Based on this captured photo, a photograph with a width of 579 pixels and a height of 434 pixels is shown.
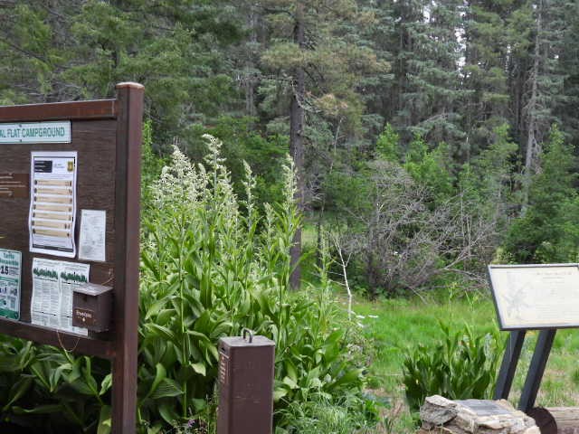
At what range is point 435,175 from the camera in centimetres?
1698

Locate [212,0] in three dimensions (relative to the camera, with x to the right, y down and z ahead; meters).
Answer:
(-2.02, -5.67, 18.11)

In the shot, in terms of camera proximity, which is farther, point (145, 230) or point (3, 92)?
point (3, 92)

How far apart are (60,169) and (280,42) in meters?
16.0

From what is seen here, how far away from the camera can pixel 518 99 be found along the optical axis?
39219 mm

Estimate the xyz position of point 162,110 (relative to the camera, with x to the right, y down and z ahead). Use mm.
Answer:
(-3026, -2530, 16484)

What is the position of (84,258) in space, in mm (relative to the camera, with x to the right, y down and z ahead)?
(-965, 194, 3262)

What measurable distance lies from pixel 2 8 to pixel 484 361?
48.6 ft

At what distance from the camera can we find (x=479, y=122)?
36.2m

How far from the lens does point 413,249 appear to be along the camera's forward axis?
13.9m

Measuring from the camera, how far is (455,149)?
1304 inches

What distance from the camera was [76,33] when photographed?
13.9 m

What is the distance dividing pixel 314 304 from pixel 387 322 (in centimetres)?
411

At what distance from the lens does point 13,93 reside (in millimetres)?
13039

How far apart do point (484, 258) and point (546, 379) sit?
8.55 metres

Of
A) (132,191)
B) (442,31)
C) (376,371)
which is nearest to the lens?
(132,191)

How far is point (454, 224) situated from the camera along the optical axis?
14.9 metres

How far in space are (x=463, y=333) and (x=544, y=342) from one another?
2.67 feet

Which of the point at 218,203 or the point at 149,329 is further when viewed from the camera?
the point at 218,203

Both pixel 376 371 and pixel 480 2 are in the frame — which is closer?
pixel 376 371

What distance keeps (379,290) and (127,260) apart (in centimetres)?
1120

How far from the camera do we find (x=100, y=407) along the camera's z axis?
3.98m

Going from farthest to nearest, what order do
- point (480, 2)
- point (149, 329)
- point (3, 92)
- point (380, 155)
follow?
point (480, 2)
point (380, 155)
point (3, 92)
point (149, 329)
